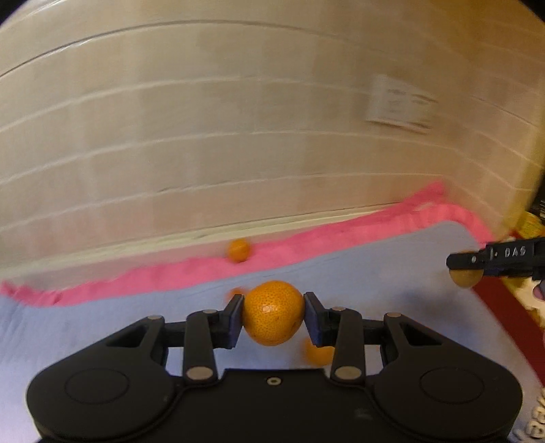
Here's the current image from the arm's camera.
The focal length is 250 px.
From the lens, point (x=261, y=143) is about 34.1cm away.
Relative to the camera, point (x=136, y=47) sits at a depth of 20.1cm.
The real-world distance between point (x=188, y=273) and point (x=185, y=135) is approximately 19.5cm.
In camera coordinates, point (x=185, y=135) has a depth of 29.6cm.
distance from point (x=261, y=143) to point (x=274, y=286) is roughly 25.9cm
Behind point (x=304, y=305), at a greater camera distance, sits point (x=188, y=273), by 22.2cm.
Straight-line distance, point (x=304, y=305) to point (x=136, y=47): 32.0cm.
